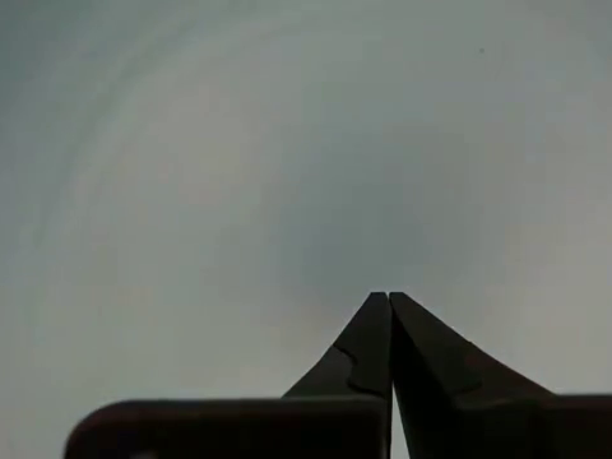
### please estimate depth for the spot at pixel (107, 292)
Approximately 5.4 inches.

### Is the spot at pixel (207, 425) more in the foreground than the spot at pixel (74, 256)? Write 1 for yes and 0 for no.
1

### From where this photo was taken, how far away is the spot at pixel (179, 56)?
Approximately 4.7 inches.

